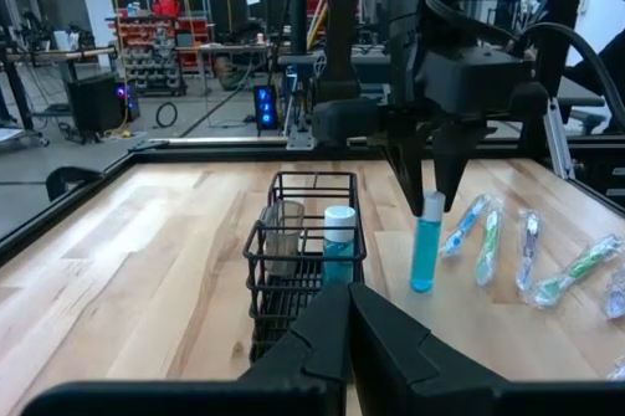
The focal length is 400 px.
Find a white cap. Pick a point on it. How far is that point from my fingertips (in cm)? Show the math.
Where the fingertips would meet: pixel (347, 297), depth ≈ 11.0 cm
White cap: pixel (435, 198), depth ≈ 36.6 cm
Forward = object depth − fingertip depth = 36.6 − 11.0 = 25.6 cm
Right of the fingertips ≈ 10.4 cm
Down from the fingertips ≈ -4.6 cm
Straight-line distance = √(forward² + right² + down²) = √(25.6² + 10.4² + (-4.6)²) = 28.0 cm
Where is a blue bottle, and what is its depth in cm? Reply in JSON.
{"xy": [429, 222], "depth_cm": 38.0}
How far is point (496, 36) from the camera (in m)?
0.257
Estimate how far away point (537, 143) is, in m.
0.764
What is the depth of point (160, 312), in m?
0.416
